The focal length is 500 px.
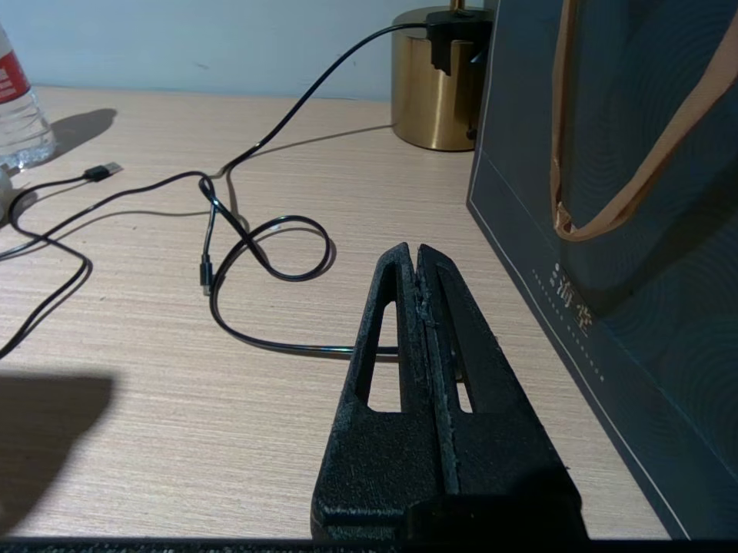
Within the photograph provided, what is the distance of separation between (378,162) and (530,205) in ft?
0.648

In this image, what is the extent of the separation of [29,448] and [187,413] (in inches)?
3.10

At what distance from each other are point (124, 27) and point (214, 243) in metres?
0.345

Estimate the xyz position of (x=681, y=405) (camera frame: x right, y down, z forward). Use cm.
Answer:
(12.5, 5.2, 19.4)

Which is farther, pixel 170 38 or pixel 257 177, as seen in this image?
pixel 170 38

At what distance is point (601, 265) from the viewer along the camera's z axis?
231 mm

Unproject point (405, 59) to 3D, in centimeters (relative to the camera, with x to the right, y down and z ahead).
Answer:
(3.3, -19.4, 44.3)

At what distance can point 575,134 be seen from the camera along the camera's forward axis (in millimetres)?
232

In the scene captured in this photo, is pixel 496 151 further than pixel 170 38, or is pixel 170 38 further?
pixel 170 38

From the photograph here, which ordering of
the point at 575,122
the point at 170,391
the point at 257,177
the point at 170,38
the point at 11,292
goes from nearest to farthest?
the point at 575,122 < the point at 170,391 < the point at 11,292 < the point at 257,177 < the point at 170,38

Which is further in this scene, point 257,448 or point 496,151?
point 496,151

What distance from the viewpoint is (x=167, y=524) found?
0.725 feet

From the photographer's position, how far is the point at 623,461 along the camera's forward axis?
240 millimetres

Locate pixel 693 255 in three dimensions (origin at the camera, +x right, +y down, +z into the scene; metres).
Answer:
(0.117, -0.008, 0.175)

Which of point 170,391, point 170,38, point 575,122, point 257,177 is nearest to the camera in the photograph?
point 575,122

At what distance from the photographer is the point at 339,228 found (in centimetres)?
38.3

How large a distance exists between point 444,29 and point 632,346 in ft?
0.991

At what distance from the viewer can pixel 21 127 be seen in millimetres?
439

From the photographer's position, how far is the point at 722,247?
0.162 metres

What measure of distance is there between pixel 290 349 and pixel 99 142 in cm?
34.8

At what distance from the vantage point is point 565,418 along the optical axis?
0.850 feet

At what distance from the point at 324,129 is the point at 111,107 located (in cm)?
25.0

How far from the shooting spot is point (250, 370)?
0.284 meters
